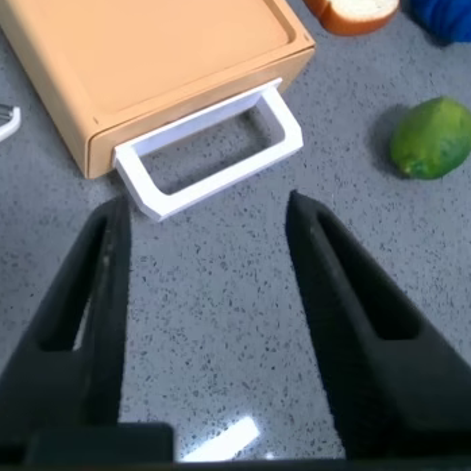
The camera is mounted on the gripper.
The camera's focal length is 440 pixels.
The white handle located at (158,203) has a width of 0.058 m.
